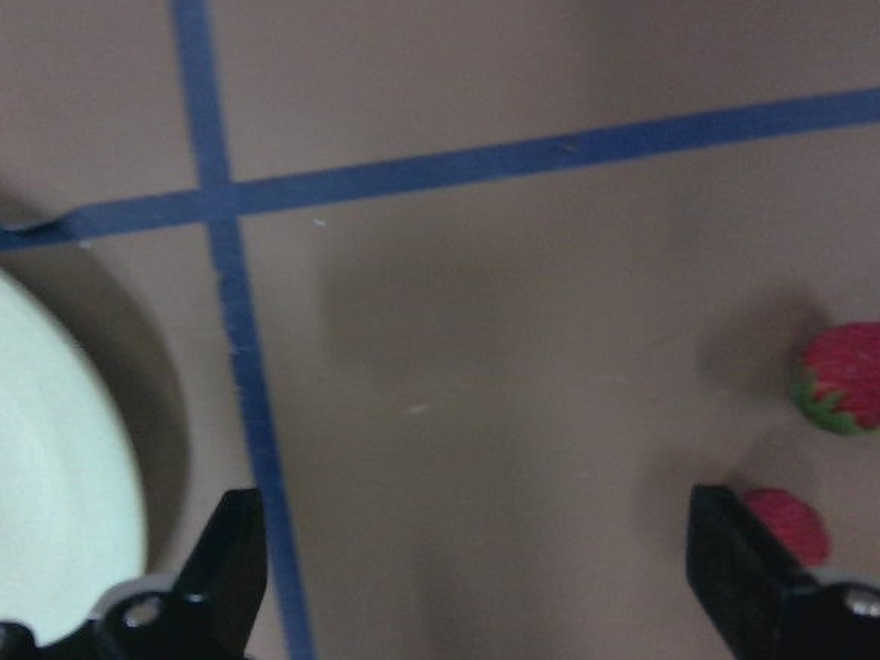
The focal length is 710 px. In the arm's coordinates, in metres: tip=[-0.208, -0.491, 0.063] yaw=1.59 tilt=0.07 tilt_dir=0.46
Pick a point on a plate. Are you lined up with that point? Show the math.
Plate: at (37, 518)
Going straight down, the gripper lands at: (457, 402)
Error right in the image ≈ -0.133 m
Error up in the image ≈ -0.031 m
Image right, in the arm's axes = (cos(yaw), sin(yaw)) = (cos(1.59), sin(1.59)) = (-0.019, 1.000)
Image up, in the arm's axes = (-sin(yaw), cos(yaw)) = (-1.000, -0.019)
Move = error right · image right + error up · image up = -0.133 · (-0.019, 1.000) + (-0.031) · (-1.000, -0.019) = (0.034, -0.132) m
Goal = tip + move = (-0.208, -0.491) + (0.034, -0.132) = (-0.174, -0.623) m
Distance to move = √(0.034² + (-0.132)²) = 0.136 m
Lined up (within 0.02 m)? 0.136 ≥ 0.02, so no
